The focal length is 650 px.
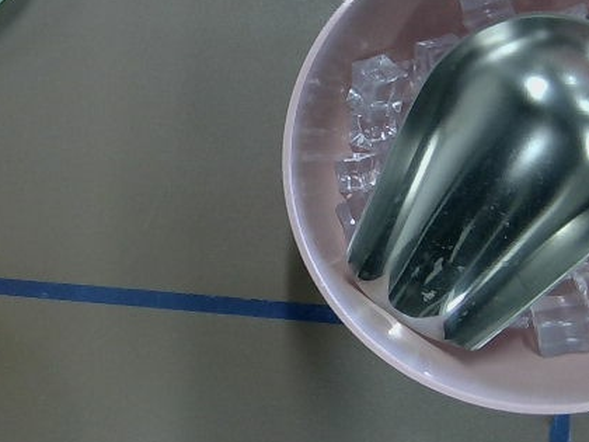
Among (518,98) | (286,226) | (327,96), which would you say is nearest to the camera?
(518,98)

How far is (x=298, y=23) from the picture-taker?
1.210 feet

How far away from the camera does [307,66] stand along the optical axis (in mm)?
272

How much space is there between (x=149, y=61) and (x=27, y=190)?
106 mm

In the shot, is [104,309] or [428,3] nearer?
[428,3]

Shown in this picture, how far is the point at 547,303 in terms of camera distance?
0.31 metres

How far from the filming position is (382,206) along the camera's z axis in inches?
11.26

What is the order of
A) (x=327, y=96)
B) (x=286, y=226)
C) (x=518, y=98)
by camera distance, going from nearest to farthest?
(x=518, y=98) → (x=327, y=96) → (x=286, y=226)

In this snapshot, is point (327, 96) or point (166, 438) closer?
point (327, 96)

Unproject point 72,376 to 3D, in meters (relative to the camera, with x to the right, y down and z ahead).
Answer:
(-0.129, 0.090, 0.374)

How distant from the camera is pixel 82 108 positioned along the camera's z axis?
1.241 ft

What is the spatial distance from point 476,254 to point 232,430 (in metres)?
0.17

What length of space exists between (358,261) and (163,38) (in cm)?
18.4

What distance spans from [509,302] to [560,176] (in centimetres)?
5.7

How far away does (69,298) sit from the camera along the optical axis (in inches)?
14.79

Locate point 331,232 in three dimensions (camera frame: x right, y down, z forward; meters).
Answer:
(0.017, 0.005, 0.304)

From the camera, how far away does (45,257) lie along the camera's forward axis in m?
0.38

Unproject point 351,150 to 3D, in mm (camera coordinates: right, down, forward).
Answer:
(29, -36, 331)

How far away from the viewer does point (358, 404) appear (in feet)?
1.18

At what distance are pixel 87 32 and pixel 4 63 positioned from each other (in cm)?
5.5

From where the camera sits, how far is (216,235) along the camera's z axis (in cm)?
37.0

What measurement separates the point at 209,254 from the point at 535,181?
180 mm

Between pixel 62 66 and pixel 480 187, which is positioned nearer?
pixel 480 187
